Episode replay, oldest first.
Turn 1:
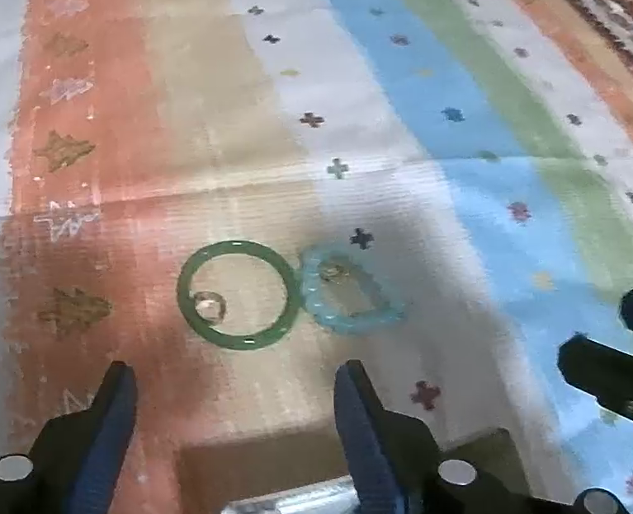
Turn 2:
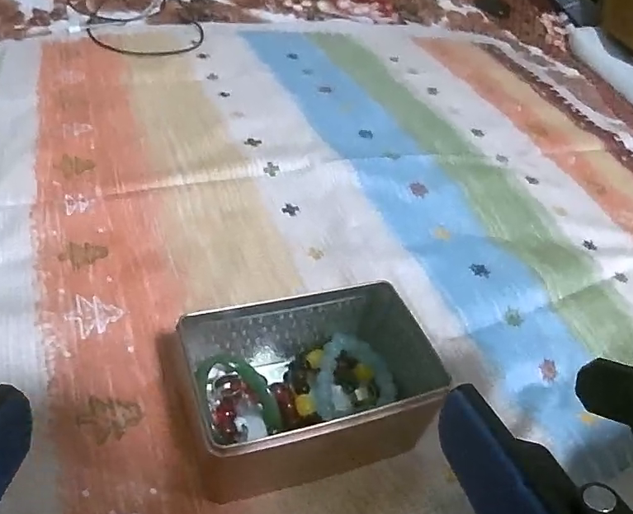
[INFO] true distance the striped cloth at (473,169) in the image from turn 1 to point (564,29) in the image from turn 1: 44.8cm.
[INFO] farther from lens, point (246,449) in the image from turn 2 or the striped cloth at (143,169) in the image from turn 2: The striped cloth at (143,169) in the image from turn 2.
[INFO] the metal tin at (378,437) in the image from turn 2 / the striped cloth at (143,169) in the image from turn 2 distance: 33.7cm.
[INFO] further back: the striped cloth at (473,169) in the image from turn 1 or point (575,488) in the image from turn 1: The striped cloth at (473,169) in the image from turn 1.
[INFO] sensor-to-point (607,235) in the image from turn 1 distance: 41.4cm.
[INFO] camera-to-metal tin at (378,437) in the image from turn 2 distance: 27.3cm.
